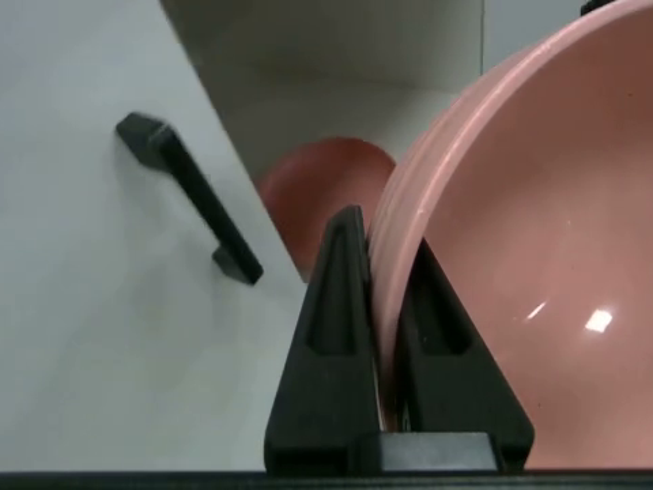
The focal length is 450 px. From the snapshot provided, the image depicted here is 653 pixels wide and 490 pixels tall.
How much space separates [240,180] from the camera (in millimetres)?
241

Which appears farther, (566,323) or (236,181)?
(236,181)

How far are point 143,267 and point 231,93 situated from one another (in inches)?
22.72

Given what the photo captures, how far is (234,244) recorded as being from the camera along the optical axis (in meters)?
0.220

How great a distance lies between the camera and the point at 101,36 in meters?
0.161

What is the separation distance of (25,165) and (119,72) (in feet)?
0.158

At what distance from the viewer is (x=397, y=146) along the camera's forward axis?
1.771 feet

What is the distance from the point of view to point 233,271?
23.9 centimetres

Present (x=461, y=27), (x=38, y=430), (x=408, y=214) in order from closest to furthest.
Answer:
(x=408, y=214), (x=38, y=430), (x=461, y=27)

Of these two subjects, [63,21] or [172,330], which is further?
[172,330]

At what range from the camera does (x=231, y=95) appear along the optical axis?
27.95 inches

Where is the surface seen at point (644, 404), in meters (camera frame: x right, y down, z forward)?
(0.116, 0.058, 0.156)

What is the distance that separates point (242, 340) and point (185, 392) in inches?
1.83

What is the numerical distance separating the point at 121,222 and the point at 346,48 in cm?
51.7

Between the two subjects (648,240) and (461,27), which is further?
(461,27)

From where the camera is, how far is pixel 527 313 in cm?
16.7

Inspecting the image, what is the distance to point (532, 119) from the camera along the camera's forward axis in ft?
0.439

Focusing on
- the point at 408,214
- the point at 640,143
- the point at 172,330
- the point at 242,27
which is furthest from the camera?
the point at 242,27

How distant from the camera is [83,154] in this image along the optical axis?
16.7cm

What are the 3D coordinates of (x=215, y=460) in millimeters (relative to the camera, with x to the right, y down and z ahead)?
(-71, 138, 283)

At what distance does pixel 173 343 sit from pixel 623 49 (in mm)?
219

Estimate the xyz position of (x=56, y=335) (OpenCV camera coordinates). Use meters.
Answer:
(-0.106, 0.035, 0.175)

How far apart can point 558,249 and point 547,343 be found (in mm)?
37
